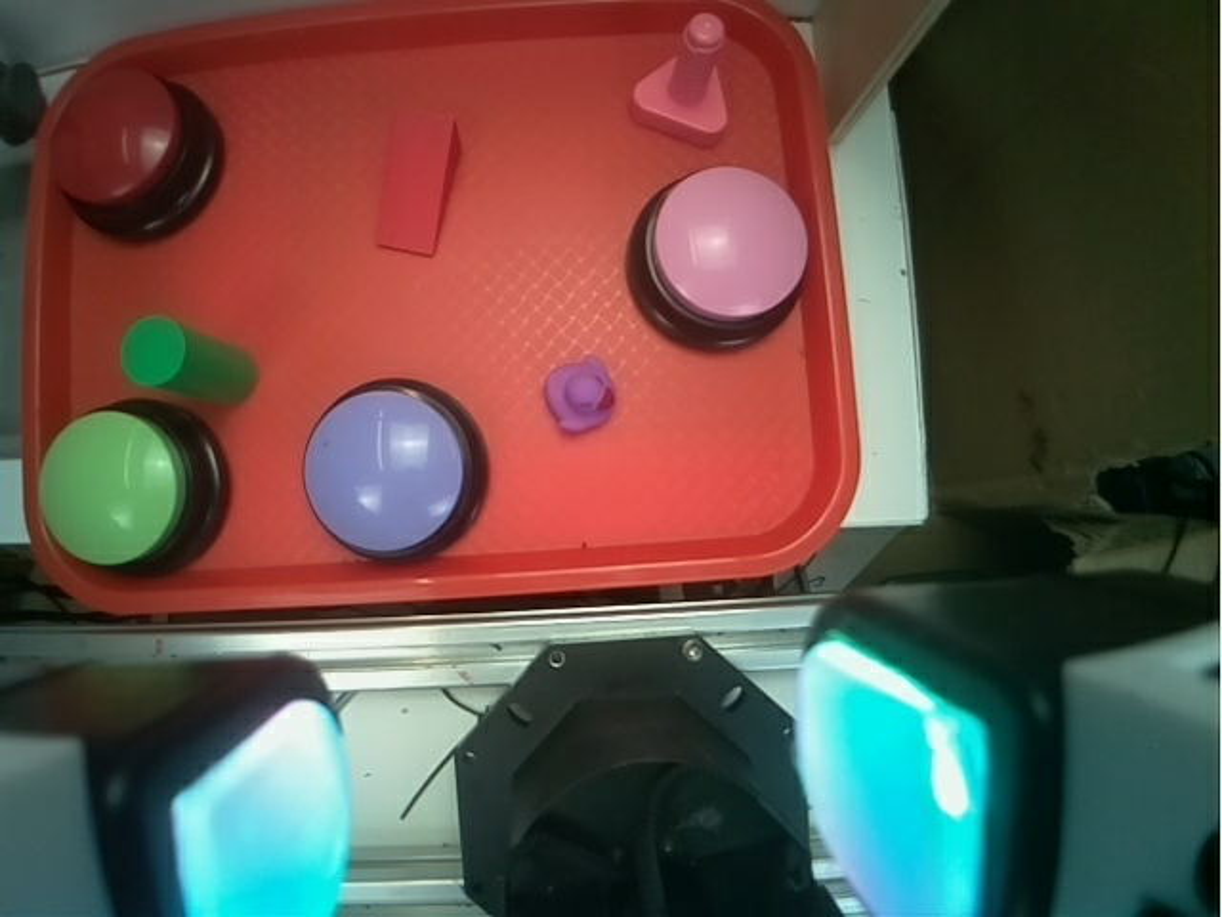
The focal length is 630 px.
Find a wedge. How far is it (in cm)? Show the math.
Location: (419, 182)
Edge pixels: (406, 250), (429, 113)
Size in pixels = √((429 − 406)² + (250 − 113)²) = 139 px
True size ≈ 7.1 cm
Depth = focal length × true size / size in pixels = 630 × 7.1 / 139 = 32.2 cm
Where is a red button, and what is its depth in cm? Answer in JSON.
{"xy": [125, 140], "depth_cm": 28.2}
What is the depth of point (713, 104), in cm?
30.7
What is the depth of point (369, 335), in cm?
30.6
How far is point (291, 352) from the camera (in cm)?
30.5
